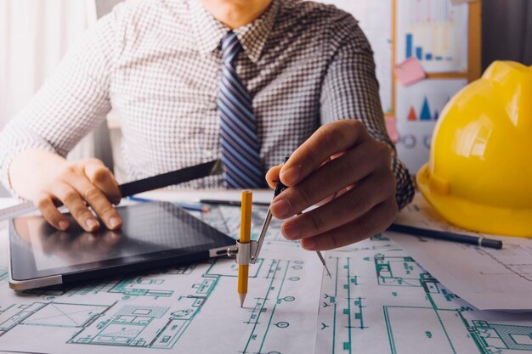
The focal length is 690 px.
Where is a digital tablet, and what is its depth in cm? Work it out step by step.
Pixel: (108, 246)
Edge pixels: (9, 258), (230, 238)
Size in pixels = sqrt((230 - 9)^2 + (258 - 238)^2) = 222 px
Real size: about 23.0 cm
Distance = focal length * real size / size in pixels = 690 * 23.0 / 222 = 71.5 cm
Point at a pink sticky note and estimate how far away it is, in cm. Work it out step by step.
Pixel: (410, 71)
Edge pixels: (395, 75), (422, 68)
Size in pixels = sqrt((422 - 395)^2 + (75 - 68)^2) = 28 px
Real size: about 6.9 cm
Distance = focal length * real size / size in pixels = 690 * 6.9 / 28 = 170.0 cm
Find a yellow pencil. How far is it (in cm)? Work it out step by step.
Pixel: (245, 240)
Edge pixels: (241, 306), (247, 190)
Size in pixels = sqrt((247 - 241)^2 + (306 - 190)^2) = 116 px
Real size: about 10.4 cm
Distance = focal length * real size / size in pixels = 690 * 10.4 / 116 = 61.9 cm
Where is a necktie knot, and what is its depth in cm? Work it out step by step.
Pixel: (230, 47)
Edge pixels: (229, 63), (231, 30)
Size in pixels = sqrt((231 - 229)^2 + (63 - 30)^2) = 33 px
Real size: about 5.0 cm
Distance = focal length * real size / size in pixels = 690 * 5.0 / 33 = 104.5 cm
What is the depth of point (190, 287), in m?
0.66
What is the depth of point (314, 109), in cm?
111.2
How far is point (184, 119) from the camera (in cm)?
110.6
